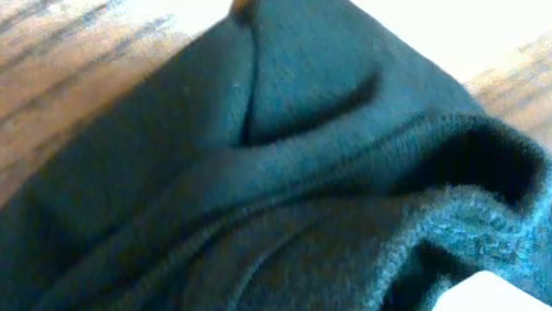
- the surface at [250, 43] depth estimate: 9.5 centimetres.
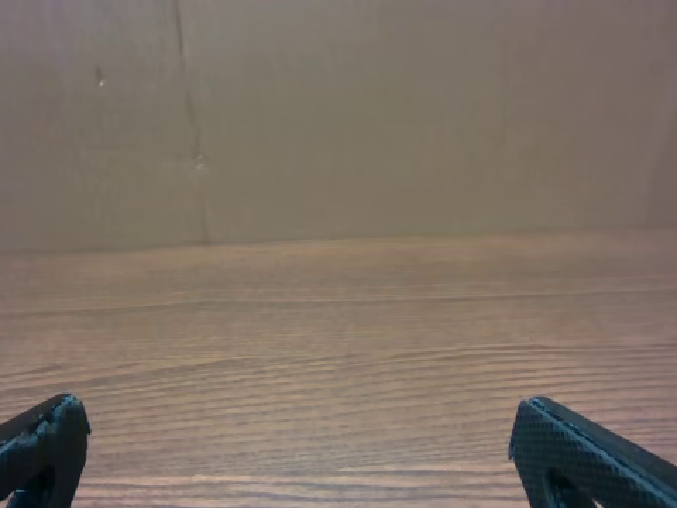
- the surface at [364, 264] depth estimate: 57.3 centimetres.
